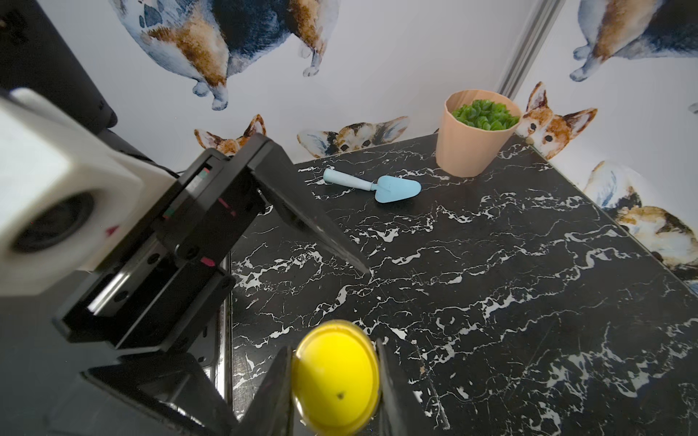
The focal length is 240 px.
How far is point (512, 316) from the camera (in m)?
0.362
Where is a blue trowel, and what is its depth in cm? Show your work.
Pixel: (393, 188)
Edge pixels: (325, 182), (418, 193)
Apparent size = sqrt((418 - 325)^2 + (193 - 182)^2) = 94 px
Actual size ≈ 18.7 cm
Distance = focal length * actual size / apparent size = 240 * 18.7 / 94 = 47.7 cm
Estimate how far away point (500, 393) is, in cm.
31.1
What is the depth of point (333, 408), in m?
0.077
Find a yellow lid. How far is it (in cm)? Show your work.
Pixel: (335, 360)
Edge pixels: (292, 378), (378, 378)
Apparent size = 378 - 292 = 86 px
Actual size ≈ 2.8 cm
Distance = focal length * actual size / apparent size = 240 * 2.8 / 86 = 7.8 cm
